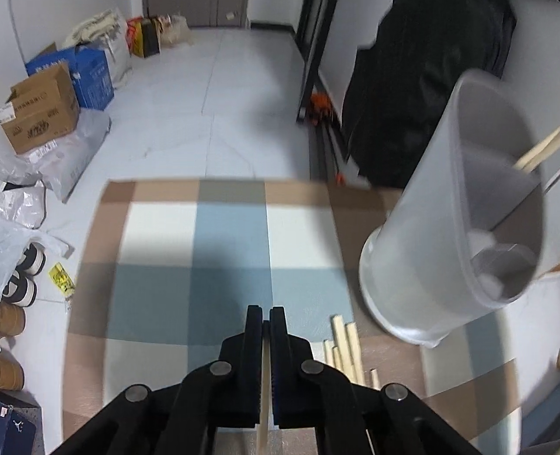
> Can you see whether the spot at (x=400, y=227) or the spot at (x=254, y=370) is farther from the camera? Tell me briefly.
The spot at (x=400, y=227) lies farther out.
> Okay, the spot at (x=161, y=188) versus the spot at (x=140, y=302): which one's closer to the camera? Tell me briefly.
The spot at (x=140, y=302) is closer to the camera.
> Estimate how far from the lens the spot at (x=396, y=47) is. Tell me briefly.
Its depth is about 33.9 cm.
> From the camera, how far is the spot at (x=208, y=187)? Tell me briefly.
It's about 25.2 cm away.
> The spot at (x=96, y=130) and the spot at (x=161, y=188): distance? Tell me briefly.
They're about 83.0 cm apart.
